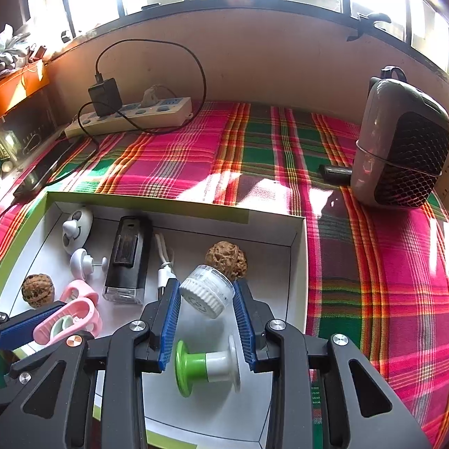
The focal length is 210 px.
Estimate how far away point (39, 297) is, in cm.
12.5
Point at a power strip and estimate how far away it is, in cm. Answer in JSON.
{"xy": [133, 116], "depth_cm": 29.1}
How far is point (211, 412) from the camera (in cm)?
9.2
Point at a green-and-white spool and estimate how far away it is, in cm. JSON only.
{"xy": [206, 366], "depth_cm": 9.0}
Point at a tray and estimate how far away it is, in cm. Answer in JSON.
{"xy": [297, 276], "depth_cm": 12.0}
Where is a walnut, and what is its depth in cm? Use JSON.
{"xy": [227, 259], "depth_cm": 12.7}
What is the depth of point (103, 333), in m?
0.127
